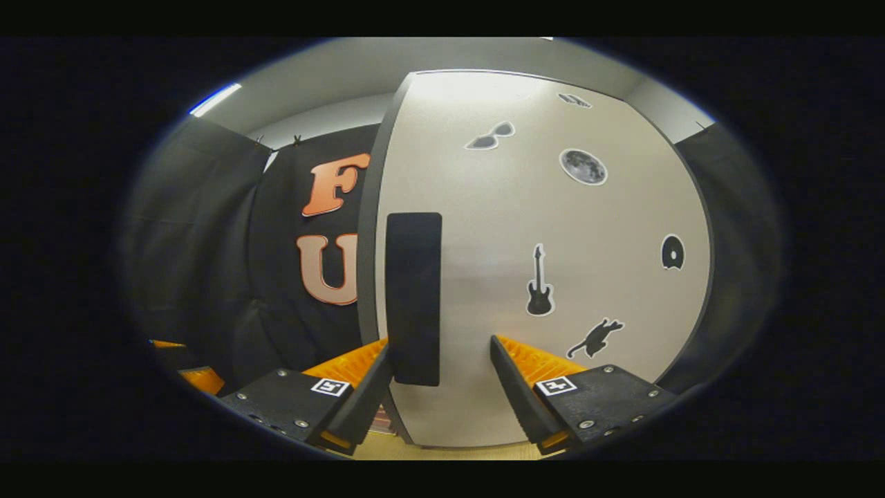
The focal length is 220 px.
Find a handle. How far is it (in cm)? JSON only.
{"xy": [413, 297], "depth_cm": 11.7}
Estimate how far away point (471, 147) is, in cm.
15.0
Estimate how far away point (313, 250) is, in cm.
64.4
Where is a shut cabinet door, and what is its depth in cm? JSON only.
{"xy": [546, 228], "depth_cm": 14.5}
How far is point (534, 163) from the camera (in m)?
0.148
